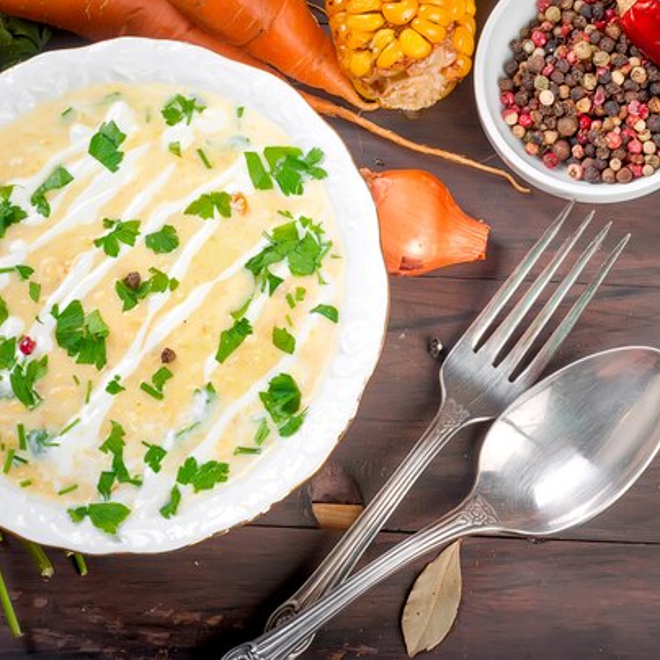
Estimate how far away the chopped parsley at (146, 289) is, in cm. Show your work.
Endpoints: (121, 305), (177, 279)
Physical span ≈ 2.1 cm
Span in the image = √((177 − 121)² + (305 − 279)²) = 62 px
Focal length ≈ 1700 px
Depth = focal length × physical span / span in the image = 1700 × 2.1 / 62 = 57.6 cm
